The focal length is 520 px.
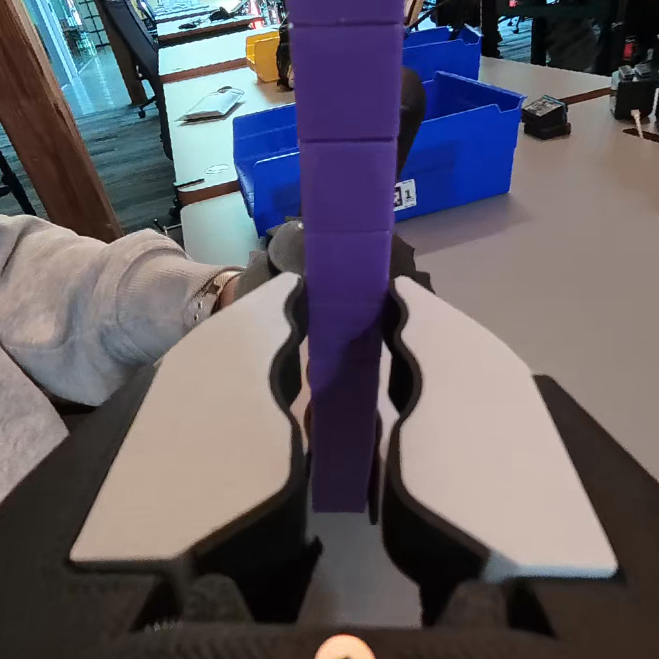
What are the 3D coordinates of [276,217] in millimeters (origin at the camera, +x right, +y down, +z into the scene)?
(-52, -112, 510)

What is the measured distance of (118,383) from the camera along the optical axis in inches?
14.77

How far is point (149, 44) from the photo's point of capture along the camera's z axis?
7.645 feet

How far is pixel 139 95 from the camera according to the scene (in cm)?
488.9

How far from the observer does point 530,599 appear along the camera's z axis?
63mm

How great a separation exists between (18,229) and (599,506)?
40.2 centimetres

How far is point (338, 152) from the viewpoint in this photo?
10.0 centimetres

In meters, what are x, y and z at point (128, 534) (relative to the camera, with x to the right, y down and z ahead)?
(-0.026, 0.026, 0.068)

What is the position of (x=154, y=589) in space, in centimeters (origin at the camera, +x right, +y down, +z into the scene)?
(-2.0, 3.0, 6.3)

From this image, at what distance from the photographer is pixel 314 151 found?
0.100 metres

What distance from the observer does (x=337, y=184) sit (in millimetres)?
104

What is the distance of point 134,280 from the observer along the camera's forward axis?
14.08 inches

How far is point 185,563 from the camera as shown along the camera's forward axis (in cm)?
6.6
